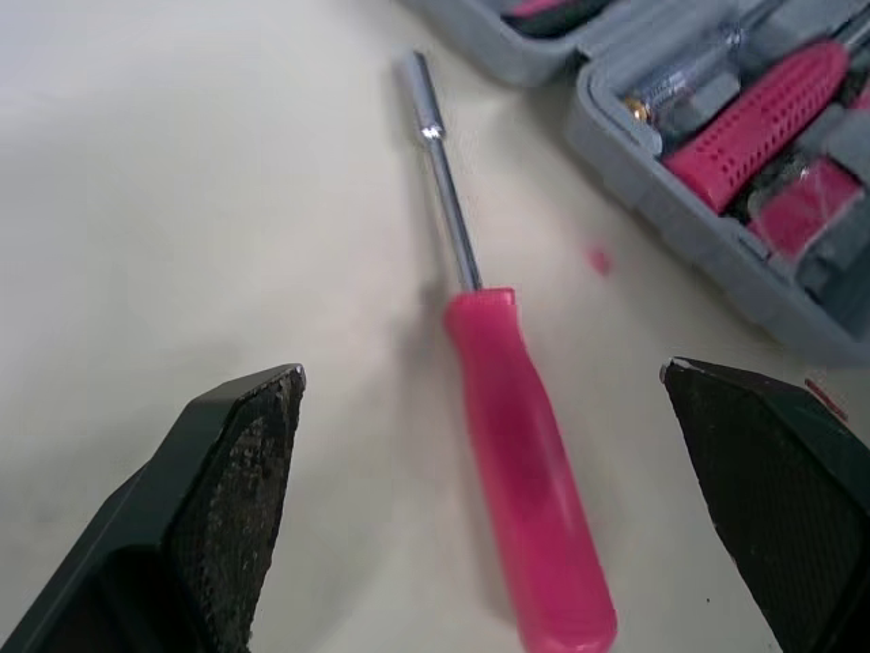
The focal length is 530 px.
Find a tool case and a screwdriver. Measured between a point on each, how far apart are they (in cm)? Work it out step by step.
Tool case: at (635, 34), depth ≈ 16.2 cm
Screwdriver: at (751, 132), depth ≈ 15.5 cm
Difference across the image ≈ 4.6 cm
Depth difference = 16.2 − 15.5 = 0.7 cm
Total distance = √(difference across the image² + depth difference²) = √(4.6² + 0.7²) = 4.7 cm
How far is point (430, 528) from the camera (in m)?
0.119
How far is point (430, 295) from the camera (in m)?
0.138
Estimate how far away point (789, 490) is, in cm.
6.7
